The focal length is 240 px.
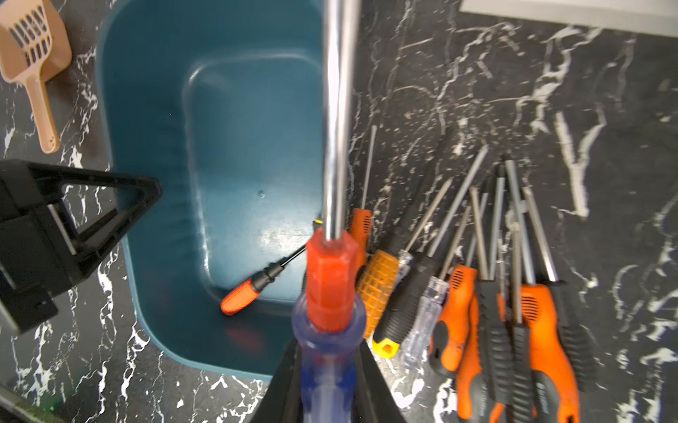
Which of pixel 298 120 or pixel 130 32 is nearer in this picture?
pixel 130 32

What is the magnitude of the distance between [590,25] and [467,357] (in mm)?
264

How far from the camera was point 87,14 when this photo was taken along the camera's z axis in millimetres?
293

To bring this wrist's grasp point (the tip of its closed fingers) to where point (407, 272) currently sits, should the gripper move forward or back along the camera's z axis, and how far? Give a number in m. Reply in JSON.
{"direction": "forward", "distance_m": 0.111}

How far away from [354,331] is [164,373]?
0.303 m

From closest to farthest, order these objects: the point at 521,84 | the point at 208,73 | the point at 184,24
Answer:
the point at 184,24 < the point at 521,84 < the point at 208,73

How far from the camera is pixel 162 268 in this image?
20.4 centimetres

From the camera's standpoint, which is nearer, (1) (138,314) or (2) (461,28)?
(1) (138,314)

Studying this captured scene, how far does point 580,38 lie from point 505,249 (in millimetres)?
167

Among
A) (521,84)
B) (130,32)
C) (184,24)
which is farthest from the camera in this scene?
(521,84)

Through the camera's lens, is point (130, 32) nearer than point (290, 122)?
Yes

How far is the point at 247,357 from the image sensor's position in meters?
0.184

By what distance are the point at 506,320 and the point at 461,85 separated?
18.5 cm

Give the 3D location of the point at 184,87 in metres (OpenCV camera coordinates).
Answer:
(-0.133, -0.109, 0.217)

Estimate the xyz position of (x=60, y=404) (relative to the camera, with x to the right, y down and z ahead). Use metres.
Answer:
(-0.336, 0.221, 0.295)

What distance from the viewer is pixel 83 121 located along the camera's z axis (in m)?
0.290

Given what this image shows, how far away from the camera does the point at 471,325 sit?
18.7cm

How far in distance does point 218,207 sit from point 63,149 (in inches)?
9.46

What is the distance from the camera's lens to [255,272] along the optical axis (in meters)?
0.236

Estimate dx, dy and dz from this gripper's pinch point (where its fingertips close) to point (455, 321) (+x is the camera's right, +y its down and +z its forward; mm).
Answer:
(98, 28, 92)

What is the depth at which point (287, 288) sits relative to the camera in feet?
0.761

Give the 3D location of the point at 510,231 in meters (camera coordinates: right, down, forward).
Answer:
(0.151, 0.013, 0.198)

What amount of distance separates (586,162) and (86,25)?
1.791ft

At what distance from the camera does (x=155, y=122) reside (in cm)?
19.4

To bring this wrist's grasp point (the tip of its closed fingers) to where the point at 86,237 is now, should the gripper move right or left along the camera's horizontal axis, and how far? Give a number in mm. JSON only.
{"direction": "left", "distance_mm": 148}

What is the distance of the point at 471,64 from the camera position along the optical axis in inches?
8.10

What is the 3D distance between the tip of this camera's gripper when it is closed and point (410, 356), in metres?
0.153
